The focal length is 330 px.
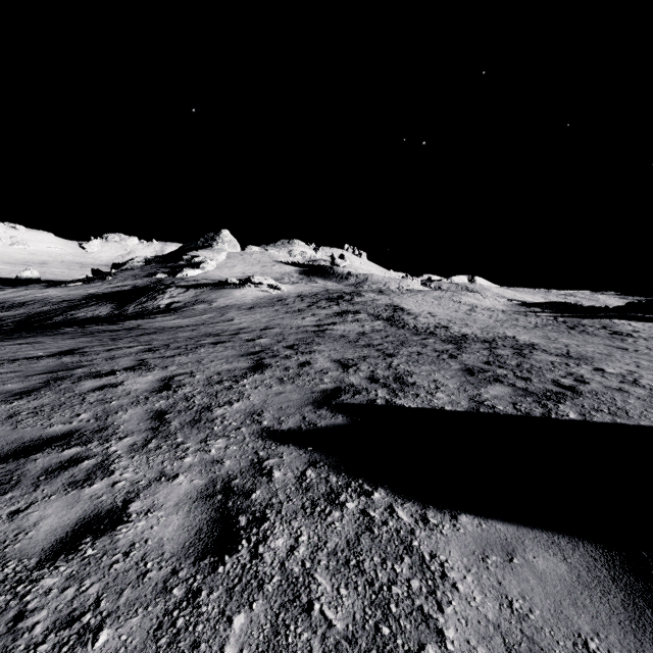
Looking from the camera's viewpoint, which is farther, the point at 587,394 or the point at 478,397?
the point at 587,394

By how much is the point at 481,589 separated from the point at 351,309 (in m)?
23.3

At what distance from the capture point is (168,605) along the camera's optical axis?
78.6 inches

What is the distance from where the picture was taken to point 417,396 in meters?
6.05

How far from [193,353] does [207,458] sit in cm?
605

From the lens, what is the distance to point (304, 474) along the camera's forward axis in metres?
3.41

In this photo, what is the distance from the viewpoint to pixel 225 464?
357cm

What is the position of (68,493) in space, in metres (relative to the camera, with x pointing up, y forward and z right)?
(-1.54, 3.01, -2.37)

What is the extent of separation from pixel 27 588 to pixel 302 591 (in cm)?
175

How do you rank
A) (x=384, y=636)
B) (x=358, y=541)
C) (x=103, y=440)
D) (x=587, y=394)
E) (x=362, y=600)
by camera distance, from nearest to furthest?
(x=384, y=636), (x=362, y=600), (x=358, y=541), (x=103, y=440), (x=587, y=394)

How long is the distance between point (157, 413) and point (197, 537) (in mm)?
2808

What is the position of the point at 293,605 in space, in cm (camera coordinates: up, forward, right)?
(-172, 202, -20)

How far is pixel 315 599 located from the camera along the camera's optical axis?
2.06 m

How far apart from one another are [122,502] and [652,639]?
12.6 feet

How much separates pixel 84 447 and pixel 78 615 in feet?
7.81

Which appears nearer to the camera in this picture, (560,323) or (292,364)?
(292,364)

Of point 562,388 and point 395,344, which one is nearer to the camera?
point 562,388

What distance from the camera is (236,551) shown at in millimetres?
2414

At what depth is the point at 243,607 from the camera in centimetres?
200

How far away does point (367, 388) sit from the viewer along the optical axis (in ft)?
21.1

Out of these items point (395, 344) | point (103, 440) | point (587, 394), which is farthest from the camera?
point (395, 344)

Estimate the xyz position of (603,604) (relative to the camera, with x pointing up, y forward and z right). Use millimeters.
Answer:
(-1765, 2072, 1758)

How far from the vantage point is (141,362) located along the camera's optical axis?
791 centimetres
